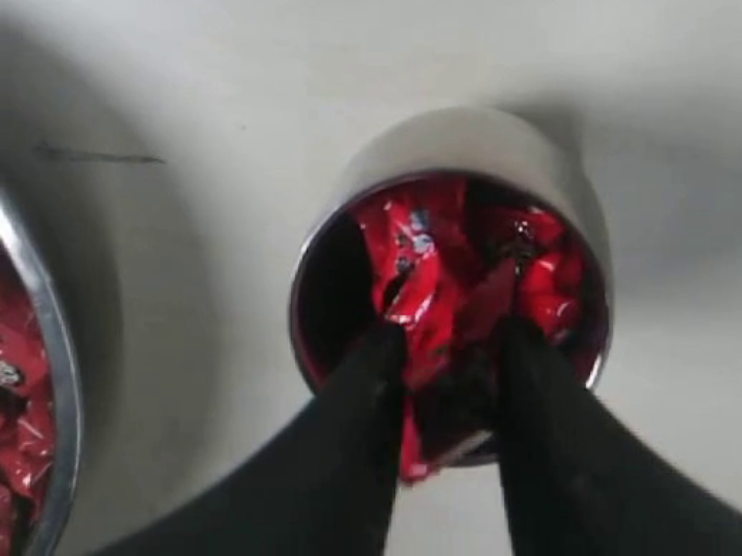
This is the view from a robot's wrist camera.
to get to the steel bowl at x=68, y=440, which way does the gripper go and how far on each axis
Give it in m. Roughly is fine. 0.11 meters left, then 0.07 meters down, then 0.07 meters forward.
